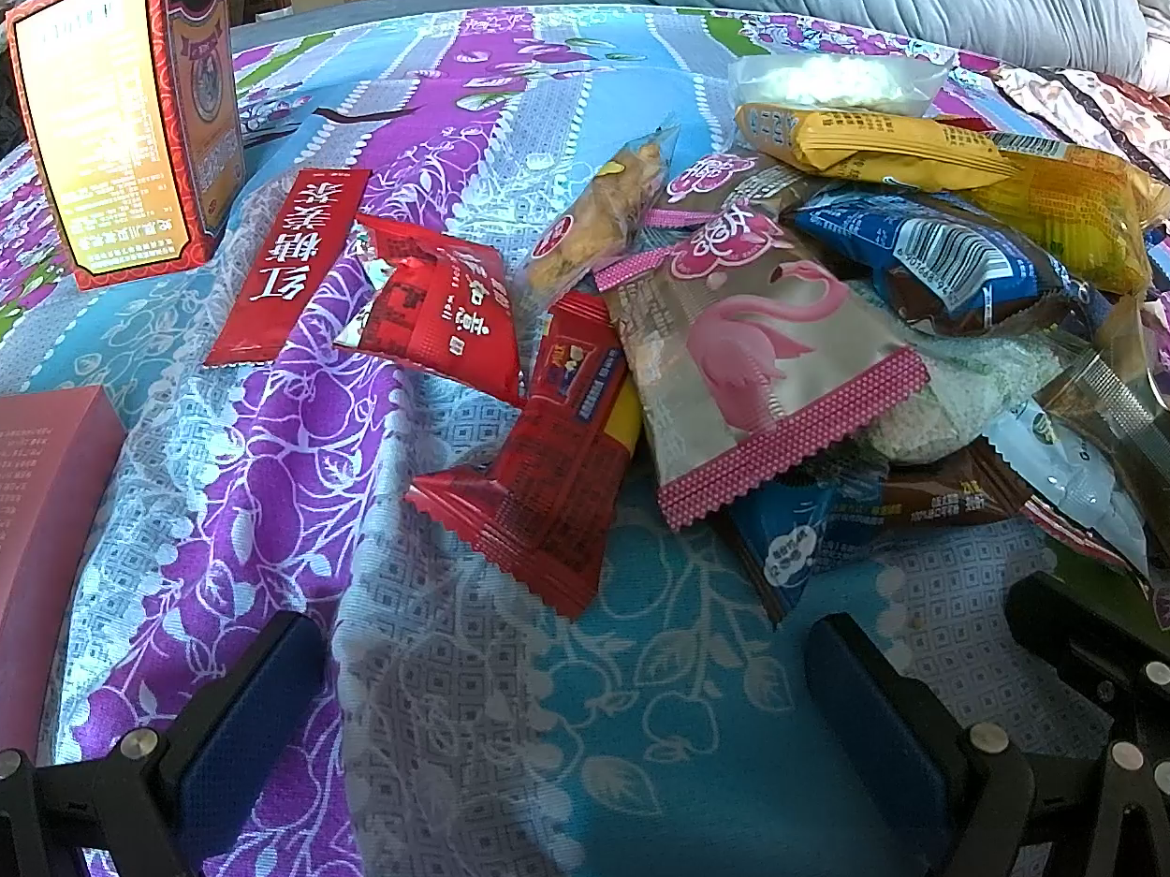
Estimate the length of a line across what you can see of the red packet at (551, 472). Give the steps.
Real size ≈ 5.1 cm
Opposite edges: (487, 560), (628, 367)
Size in the image = √((628 − 487)² + (560 − 367)²) = 239 px
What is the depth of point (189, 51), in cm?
14.3
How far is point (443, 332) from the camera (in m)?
0.133
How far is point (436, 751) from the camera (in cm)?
8.4
